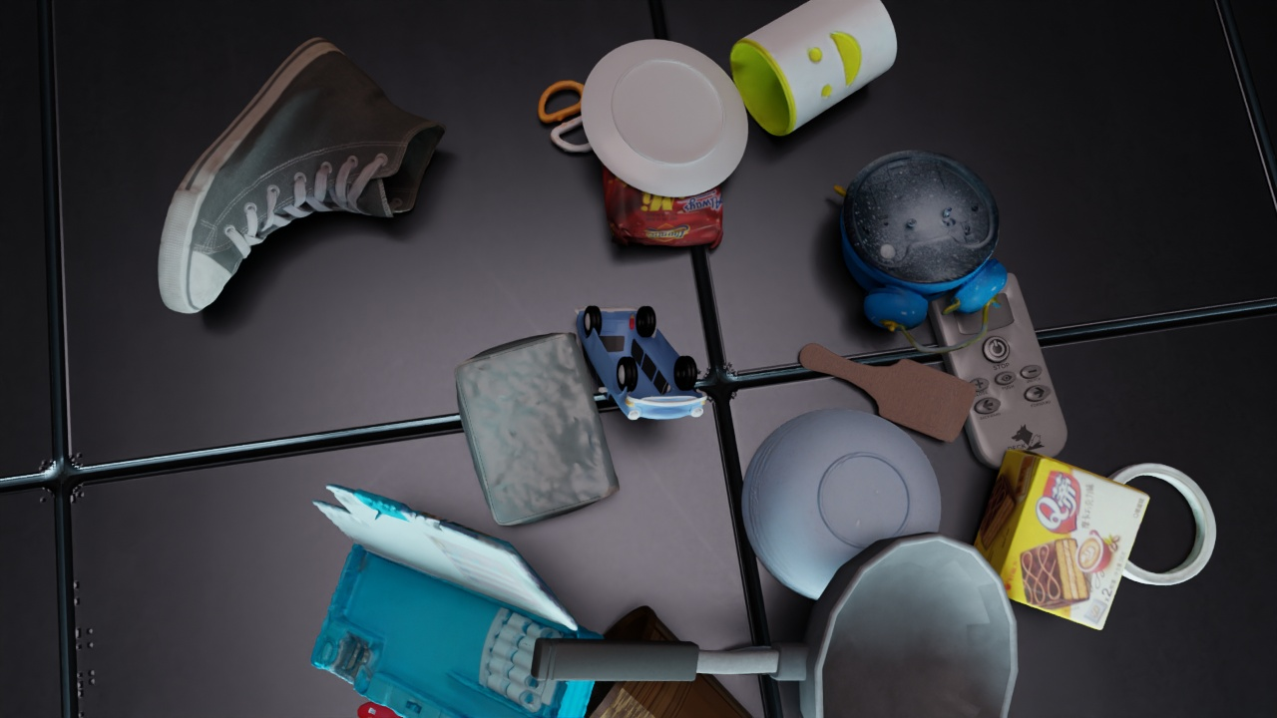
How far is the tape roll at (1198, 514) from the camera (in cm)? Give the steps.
Edge pixels: (1163, 464), (1163, 586)
Real size parallel to the image plane ≈ 9.5 cm
Size in pixels = 586 − 464 = 122 px
Focal length ≈ 920 px
Distance = focal length × real size ÷ size in pixels = 920 × 9.5 ÷ 122 = 71.6 cm
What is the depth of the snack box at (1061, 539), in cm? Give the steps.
Edge pixels: (984, 510), (1129, 561)
Real size parallel to the image plane ≈ 11.2 cm
Size in pixels = √((1129 − 984)² + (561 − 510)²) = 154 px
Distance = focal length × real size ÷ size in pixels = 920 × 11.2 ÷ 154 = 66.9 cm
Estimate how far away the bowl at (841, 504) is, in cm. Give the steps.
Edge pixels: (749, 543), (920, 446)
Real size parallel to the image plane ≈ 14.4 cm
Size in pixels = √((920 − 749)² + (543 − 446)²) = 197 px
Distance = focal length × real size ÷ size in pixels = 920 × 14.4 ÷ 197 = 67.2 cm
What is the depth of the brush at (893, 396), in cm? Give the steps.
Edge pixels: (800, 350), (968, 415)
Real size parallel to the image plane ≈ 14.2 cm
Size in pixels = √((968 − 800)² + (415 − 350)²) = 180 px
Distance = focal length × real size ÷ size in pixels = 920 × 14.2 ÷ 180 = 72.6 cm
